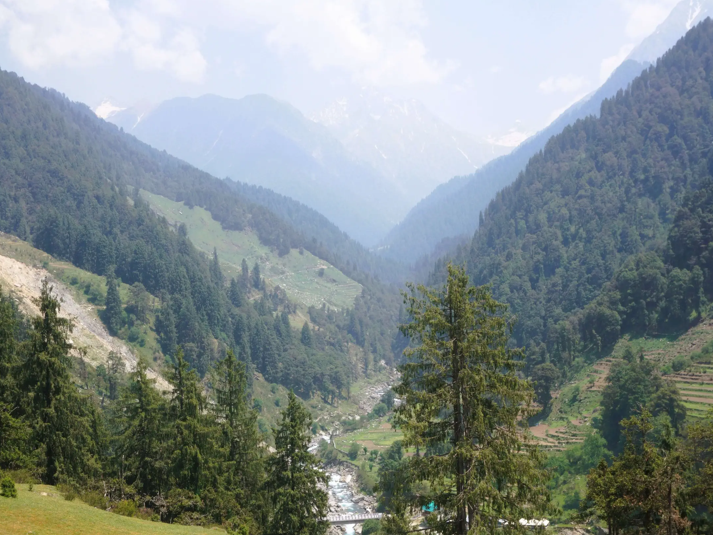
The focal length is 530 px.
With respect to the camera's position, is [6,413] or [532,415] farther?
[6,413]

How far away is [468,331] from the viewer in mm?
18925

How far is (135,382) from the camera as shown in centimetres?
3628

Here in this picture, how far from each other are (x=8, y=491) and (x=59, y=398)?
11.1 metres

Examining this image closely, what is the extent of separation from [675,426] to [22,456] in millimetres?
80360

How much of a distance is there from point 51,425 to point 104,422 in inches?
957

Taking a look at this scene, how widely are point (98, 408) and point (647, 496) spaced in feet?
149

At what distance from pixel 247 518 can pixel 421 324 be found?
860 inches

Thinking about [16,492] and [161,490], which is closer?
[16,492]

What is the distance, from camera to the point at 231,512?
110 feet

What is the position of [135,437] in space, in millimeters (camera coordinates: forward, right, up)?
(35986, -14949, -11559)

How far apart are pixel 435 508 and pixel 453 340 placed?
20.2ft

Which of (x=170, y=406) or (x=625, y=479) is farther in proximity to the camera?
(x=170, y=406)

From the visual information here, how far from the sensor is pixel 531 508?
1888cm

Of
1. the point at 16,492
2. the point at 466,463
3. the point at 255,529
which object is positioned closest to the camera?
the point at 466,463

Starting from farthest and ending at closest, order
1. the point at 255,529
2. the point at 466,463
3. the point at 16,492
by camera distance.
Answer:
the point at 255,529, the point at 16,492, the point at 466,463

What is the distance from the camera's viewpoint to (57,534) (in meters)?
20.2

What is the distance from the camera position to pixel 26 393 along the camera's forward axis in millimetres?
33710

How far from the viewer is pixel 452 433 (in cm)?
1980

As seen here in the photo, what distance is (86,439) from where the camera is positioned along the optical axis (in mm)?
35513

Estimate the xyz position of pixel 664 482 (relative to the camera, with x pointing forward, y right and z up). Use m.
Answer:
(21.96, 12.82, -8.99)

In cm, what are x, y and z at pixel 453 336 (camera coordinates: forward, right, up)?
(1894, 348, -250)

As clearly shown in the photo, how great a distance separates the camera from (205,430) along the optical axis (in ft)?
111
